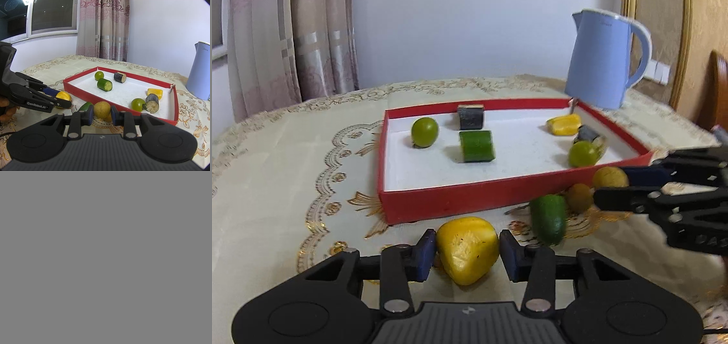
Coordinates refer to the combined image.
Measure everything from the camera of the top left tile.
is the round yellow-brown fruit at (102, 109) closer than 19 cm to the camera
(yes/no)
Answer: Yes
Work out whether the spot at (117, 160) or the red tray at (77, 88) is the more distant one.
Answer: red tray at (77, 88)
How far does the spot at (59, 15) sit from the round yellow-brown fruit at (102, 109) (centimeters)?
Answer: 114.2
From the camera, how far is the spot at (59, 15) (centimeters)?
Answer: 81.4
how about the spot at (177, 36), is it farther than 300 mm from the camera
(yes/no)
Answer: Yes
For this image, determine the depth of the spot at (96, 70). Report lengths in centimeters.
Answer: 41.2
